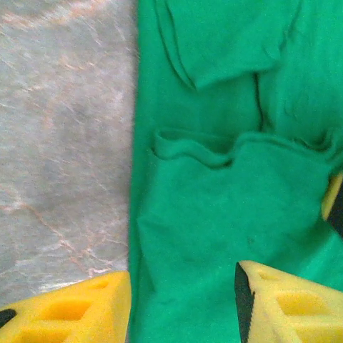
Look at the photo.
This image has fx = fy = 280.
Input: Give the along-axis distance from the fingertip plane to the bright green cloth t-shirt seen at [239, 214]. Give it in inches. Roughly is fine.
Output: The bright green cloth t-shirt seen at [239, 214] is 4 inches ahead.
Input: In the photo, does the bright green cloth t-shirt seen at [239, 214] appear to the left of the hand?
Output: no
